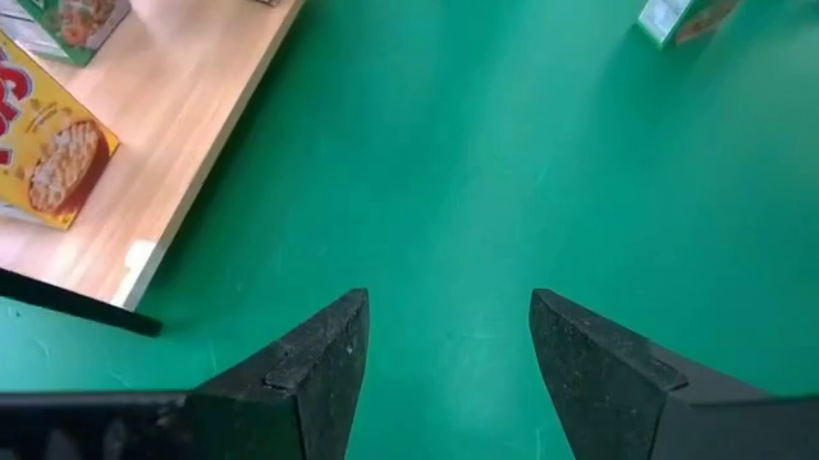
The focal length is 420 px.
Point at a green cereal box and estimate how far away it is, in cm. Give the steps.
Pixel: (675, 19)
Opposite edges: (639, 23), (721, 23)
Size in pixels = 721 − 639 = 82 px
Real size ≈ 7.6 cm
Distance from the camera = focal length × real size ÷ size in pixels = 420 × 7.6 ÷ 82 = 38.9 cm
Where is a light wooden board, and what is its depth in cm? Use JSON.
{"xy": [166, 83], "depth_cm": 31.2}
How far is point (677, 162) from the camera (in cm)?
34.6
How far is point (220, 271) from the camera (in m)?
0.303
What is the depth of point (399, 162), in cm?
34.0
